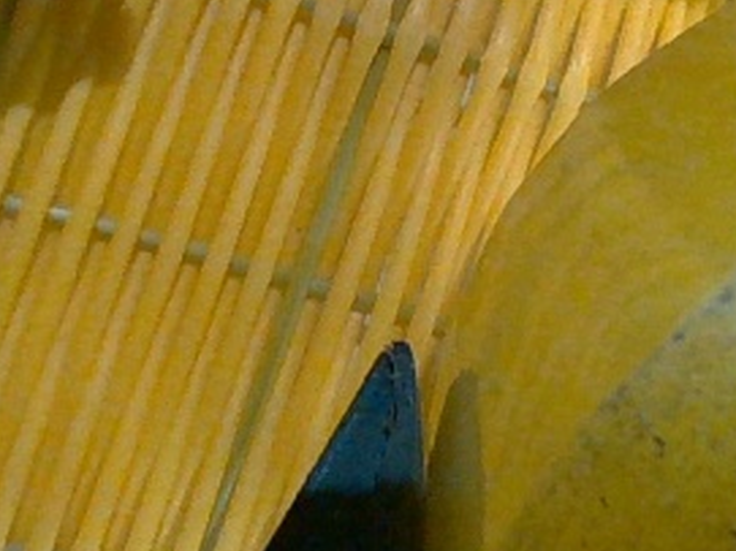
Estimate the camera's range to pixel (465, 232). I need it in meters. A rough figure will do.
0.14 m.
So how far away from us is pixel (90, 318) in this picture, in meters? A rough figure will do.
0.14 m.
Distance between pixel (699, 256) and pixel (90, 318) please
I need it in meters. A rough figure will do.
0.09 m.
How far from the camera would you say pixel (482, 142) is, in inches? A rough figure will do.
6 in.
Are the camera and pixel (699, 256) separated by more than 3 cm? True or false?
True.
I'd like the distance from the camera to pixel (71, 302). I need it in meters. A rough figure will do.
0.14 m.
